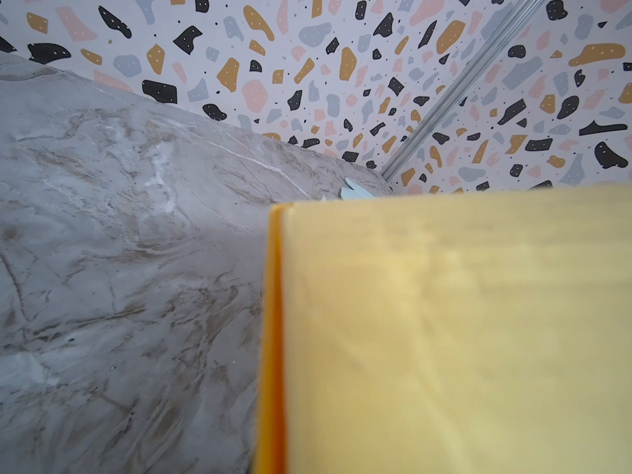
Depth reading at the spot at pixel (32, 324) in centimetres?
19.1 centimeters.
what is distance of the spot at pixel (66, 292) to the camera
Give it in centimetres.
21.6 centimeters.
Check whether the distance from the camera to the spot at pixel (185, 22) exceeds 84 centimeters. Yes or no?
No.
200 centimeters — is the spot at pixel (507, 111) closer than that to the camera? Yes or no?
Yes.
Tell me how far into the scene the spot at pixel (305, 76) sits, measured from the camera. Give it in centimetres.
57.2 centimeters.
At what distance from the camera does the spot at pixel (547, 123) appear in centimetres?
64.4 centimeters.
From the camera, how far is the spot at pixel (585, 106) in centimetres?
60.3 centimeters.
